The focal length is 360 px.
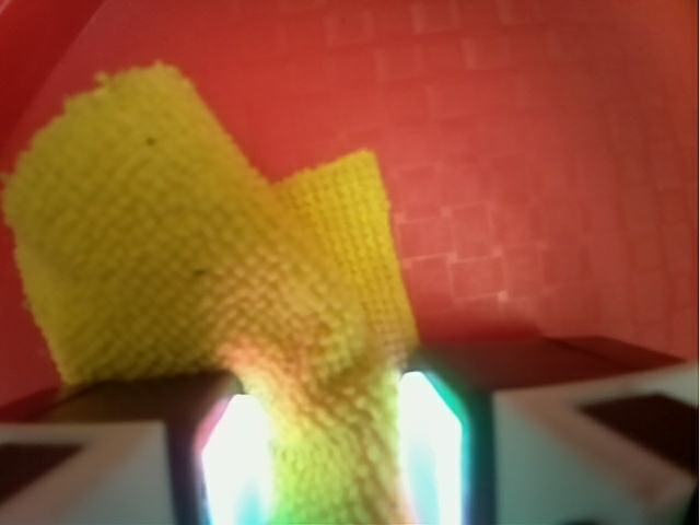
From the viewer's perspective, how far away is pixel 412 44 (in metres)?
0.071

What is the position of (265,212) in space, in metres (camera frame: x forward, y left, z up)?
(0.064, 0.012, 0.010)

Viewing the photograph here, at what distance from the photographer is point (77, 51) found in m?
0.070

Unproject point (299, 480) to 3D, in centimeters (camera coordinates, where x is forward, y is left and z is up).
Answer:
(6.7, 0.6, -4.1)

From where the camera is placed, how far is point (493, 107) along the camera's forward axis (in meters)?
0.071

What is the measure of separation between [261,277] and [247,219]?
0.034 ft

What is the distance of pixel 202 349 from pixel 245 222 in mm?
24

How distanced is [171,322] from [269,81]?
0.163 feet

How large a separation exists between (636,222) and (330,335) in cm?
6.9

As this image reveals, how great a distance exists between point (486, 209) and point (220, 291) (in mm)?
53

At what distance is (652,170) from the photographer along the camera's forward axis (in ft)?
0.235

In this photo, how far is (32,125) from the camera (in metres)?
0.071

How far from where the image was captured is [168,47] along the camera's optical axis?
0.230 ft

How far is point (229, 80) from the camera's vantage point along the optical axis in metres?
0.070

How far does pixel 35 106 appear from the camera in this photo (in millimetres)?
71

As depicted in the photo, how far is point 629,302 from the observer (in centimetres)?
7.2

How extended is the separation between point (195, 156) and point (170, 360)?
0.118 feet

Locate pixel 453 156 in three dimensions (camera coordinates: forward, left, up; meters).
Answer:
(0.071, -0.024, 0.022)
